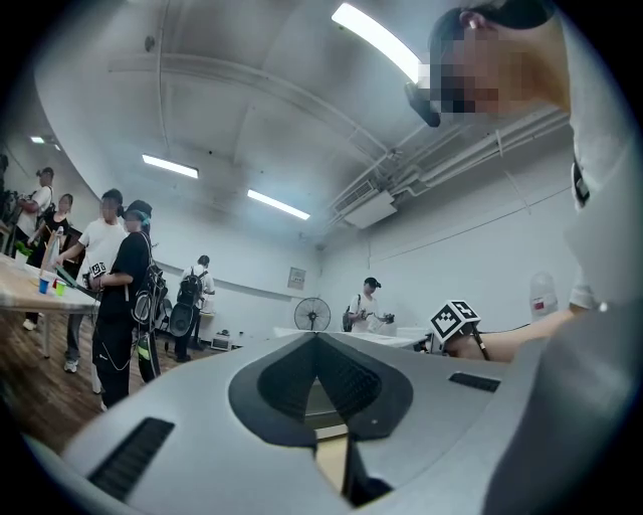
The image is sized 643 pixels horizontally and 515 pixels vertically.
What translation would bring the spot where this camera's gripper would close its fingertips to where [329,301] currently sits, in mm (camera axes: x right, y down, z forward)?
(233, 1082, 3677)

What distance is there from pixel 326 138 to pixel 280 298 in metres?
3.681

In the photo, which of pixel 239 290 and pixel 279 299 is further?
pixel 279 299

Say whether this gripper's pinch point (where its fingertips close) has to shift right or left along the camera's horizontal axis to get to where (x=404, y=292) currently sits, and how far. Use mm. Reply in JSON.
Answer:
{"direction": "right", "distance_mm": 1328}

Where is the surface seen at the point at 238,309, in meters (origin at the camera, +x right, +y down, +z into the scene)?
(-1.947, 1.258, 3.282)

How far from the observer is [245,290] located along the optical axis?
346.5cm

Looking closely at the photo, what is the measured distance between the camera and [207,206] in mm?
3250

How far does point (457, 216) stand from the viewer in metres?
1.724

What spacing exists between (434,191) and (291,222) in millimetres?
3359

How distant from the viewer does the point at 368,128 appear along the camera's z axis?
5.852 feet

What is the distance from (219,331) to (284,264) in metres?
2.367

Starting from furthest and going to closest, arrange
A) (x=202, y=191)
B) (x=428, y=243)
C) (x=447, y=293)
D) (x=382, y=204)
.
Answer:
(x=202, y=191), (x=382, y=204), (x=428, y=243), (x=447, y=293)

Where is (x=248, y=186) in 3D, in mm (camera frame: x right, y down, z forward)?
(-1552, -1545, 2961)

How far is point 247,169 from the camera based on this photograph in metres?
2.577

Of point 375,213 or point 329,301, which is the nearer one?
point 375,213

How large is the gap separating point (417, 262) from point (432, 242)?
376 millimetres

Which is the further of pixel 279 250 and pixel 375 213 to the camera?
pixel 279 250

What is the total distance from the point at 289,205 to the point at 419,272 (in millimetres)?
2458

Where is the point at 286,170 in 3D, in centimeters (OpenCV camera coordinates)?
(-62.2, -164.7, 261.2)

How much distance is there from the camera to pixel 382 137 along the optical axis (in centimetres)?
187.2

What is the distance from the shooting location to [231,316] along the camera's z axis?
3.160 m

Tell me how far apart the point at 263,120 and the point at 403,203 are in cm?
284.2

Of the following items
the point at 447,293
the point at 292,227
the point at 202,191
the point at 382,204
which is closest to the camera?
the point at 447,293

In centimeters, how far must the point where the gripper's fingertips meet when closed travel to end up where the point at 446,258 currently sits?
241.9

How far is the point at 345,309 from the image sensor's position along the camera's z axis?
3174 mm

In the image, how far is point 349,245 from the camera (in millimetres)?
3782

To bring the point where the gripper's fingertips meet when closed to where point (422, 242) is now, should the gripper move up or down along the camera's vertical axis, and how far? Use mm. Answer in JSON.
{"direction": "up", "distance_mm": 280}
